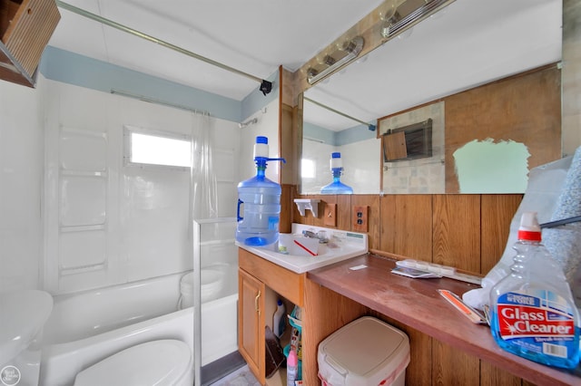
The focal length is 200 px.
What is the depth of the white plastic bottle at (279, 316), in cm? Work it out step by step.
Edges: (279, 298), (278, 338)
Physical size ≈ 26.6 cm
Size in the image = √((279 − 278)² + (338 − 298)²) = 40 px
Depth = focal length × physical size / size in the image = 200 × 26.6 / 40 = 133.0 cm
